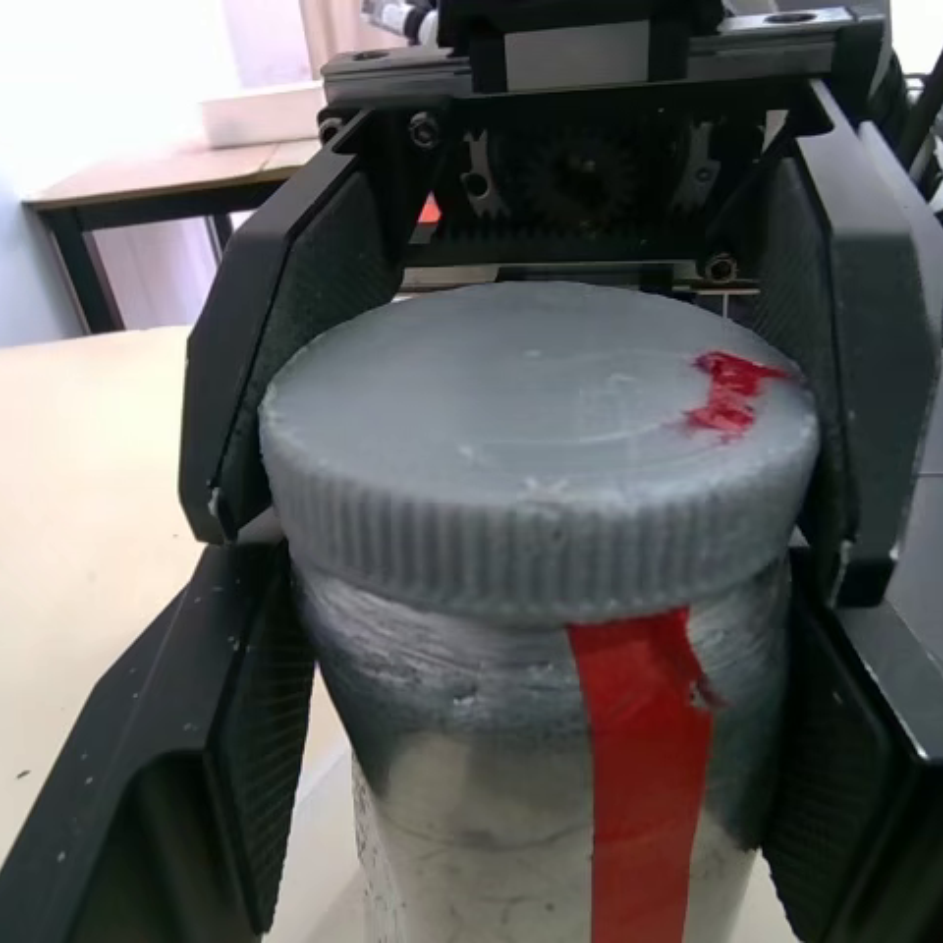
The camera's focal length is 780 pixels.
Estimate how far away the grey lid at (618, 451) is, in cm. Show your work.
Actual span ≈ 4.4 cm
Endpoints: (264, 451), (814, 451)
Span in pixels = 814 − 264 = 550 px
Distance from the camera = focal length × actual span ÷ span in pixels = 780 × 4.4 ÷ 550 = 6.2 cm
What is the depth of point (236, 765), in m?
0.06
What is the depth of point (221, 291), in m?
0.08
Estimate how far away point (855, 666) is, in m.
0.06
